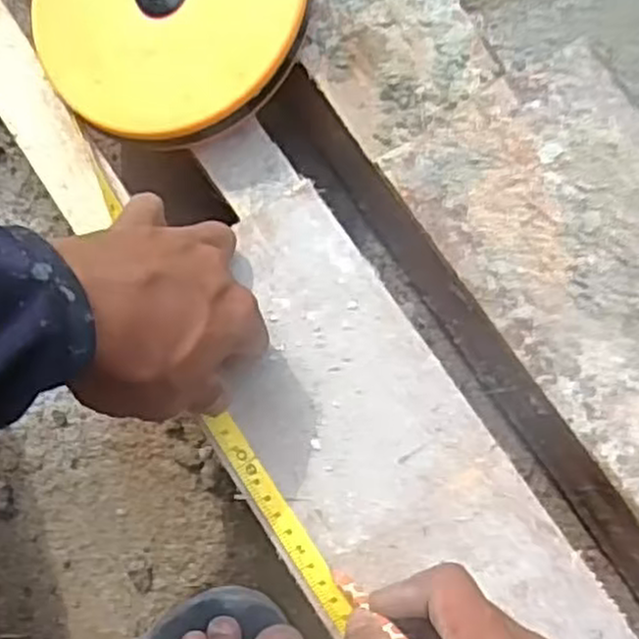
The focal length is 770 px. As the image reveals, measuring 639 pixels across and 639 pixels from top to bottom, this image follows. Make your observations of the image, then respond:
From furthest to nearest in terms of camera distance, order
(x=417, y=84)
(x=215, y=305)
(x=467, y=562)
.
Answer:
(x=417, y=84), (x=467, y=562), (x=215, y=305)

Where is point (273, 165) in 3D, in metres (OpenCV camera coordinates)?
(-0.026, -0.081, 0.431)

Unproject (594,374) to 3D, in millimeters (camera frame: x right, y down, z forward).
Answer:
(129, 29, 387)

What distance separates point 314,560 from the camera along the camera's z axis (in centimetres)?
37.3

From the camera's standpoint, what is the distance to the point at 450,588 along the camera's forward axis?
31.0cm

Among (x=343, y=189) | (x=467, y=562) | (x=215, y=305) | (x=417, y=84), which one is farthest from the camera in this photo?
(x=343, y=189)

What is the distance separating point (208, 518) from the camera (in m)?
0.447

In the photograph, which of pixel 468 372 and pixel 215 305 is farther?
pixel 468 372

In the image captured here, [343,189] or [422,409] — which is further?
[343,189]

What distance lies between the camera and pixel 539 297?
39.4cm

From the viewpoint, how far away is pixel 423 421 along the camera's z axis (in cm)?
38.8

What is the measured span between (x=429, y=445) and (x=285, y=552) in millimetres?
89

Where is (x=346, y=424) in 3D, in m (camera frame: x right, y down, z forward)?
(0.013, 0.054, 0.388)

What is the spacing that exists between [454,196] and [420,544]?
0.563ft

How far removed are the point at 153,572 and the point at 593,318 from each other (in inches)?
11.01

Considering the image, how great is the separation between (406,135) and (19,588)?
0.343m

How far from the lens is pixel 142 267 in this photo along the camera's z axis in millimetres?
302

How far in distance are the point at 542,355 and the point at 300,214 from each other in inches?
5.44

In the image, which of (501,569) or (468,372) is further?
(468,372)

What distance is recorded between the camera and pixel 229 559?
44.3cm

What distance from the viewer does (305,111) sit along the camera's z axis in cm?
48.0

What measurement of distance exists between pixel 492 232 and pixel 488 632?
0.192 m

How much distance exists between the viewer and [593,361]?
38.8cm
